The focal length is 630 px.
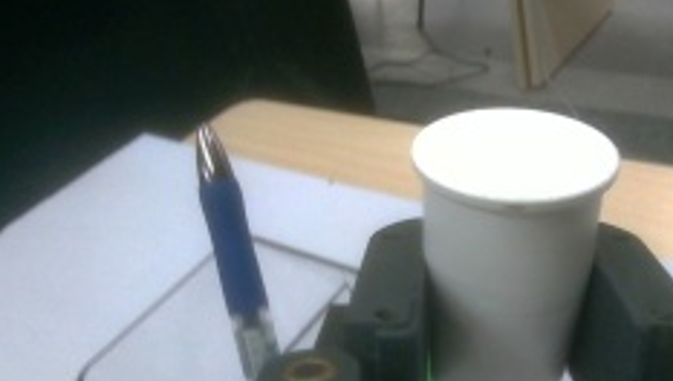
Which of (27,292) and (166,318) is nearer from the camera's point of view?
(166,318)

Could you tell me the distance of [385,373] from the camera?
0.072 metres

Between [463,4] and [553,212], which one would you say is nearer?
[553,212]

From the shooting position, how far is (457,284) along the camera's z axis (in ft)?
0.268

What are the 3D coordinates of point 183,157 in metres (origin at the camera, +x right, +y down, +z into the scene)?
(-0.106, -0.023, 0.475)

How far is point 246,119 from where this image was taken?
0.546 meters

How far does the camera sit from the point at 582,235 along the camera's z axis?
7.6cm

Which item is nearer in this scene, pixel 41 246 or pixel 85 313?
pixel 85 313

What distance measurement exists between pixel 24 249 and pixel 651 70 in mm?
1676

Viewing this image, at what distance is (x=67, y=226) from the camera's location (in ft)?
1.438

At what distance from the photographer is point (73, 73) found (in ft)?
3.340

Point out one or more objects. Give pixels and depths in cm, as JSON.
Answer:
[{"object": "pen", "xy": [232, 252], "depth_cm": 18.5}, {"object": "tube", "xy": [512, 316], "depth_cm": 8.0}]

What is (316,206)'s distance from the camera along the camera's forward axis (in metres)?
0.381

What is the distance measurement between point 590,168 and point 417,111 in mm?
1728

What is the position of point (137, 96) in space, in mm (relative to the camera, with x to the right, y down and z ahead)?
(-314, -149, 1094)

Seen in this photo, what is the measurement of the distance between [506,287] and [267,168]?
0.363 m

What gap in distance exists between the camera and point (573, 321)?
0.273 feet

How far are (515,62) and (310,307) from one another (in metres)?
1.697
